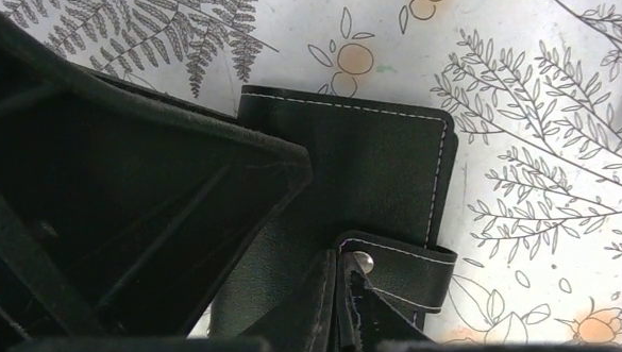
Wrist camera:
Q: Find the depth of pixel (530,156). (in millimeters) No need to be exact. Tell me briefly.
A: Depth: 159 mm.
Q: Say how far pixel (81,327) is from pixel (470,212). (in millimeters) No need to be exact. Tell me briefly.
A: Roughly 127 mm.
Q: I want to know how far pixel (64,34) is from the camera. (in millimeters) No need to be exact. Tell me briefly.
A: Somewhere near 181 mm.
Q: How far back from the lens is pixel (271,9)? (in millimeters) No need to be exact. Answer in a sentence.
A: It's 169 mm away.
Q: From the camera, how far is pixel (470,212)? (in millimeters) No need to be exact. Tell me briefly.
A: Looks like 162 mm.
